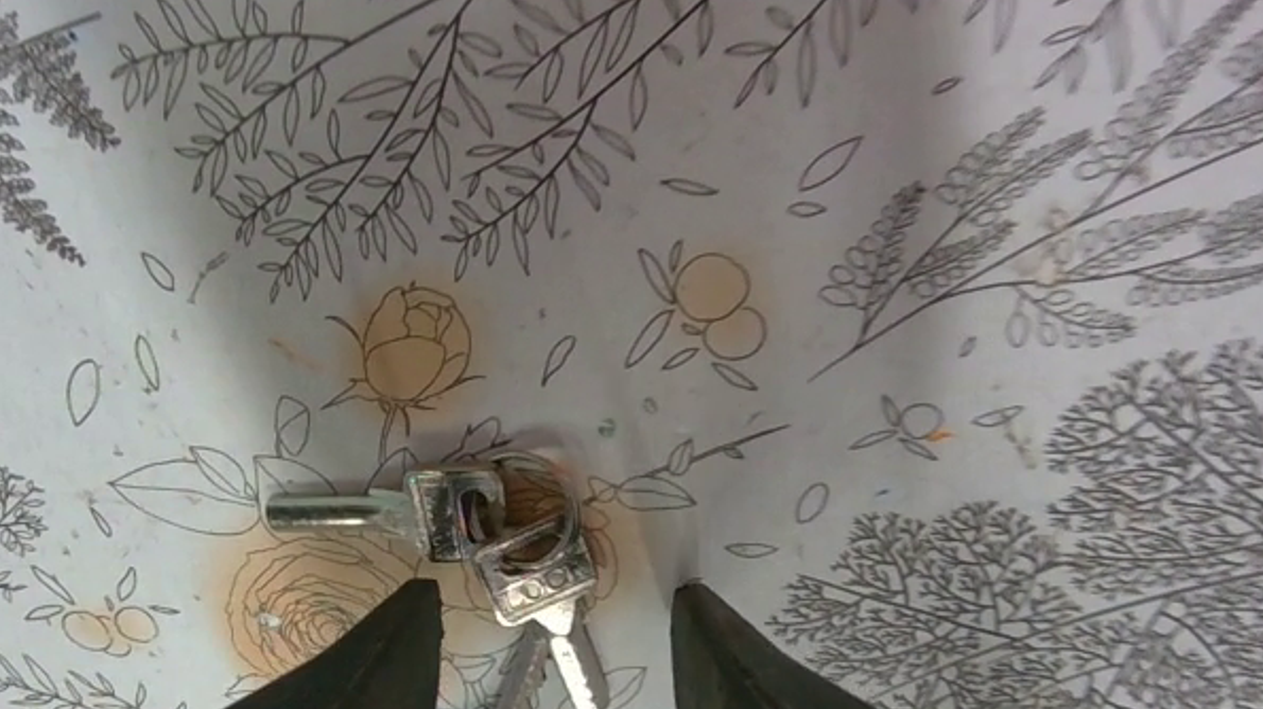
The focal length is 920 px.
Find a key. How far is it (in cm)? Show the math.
Position in the image: (442, 514)
Opposite edges: (264, 513), (499, 513)
Apparent size = 499 - 264 = 235 px
True size ≈ 4.0 cm
Depth = focal length × true size / apparent size = 920 × 4.0 / 235 = 15.7 cm
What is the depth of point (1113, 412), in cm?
13.0
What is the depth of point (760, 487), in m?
0.142
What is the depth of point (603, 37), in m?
0.115
